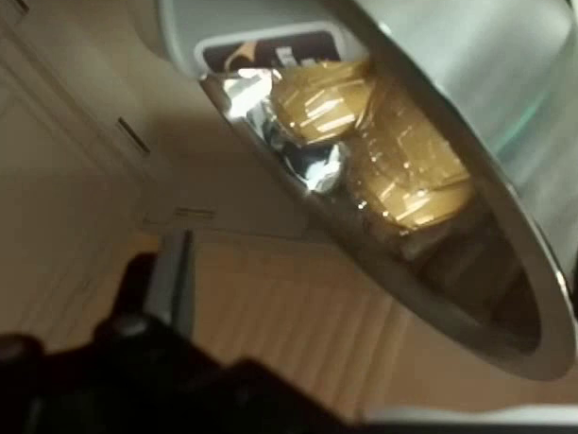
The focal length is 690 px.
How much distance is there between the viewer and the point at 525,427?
0.099 m

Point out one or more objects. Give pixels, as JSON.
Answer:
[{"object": "silver bowl", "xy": [484, 53]}]

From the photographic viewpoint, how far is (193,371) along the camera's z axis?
100mm

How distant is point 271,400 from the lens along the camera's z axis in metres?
0.091

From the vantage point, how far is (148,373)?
0.338ft

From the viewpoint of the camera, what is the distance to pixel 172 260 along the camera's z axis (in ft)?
0.446
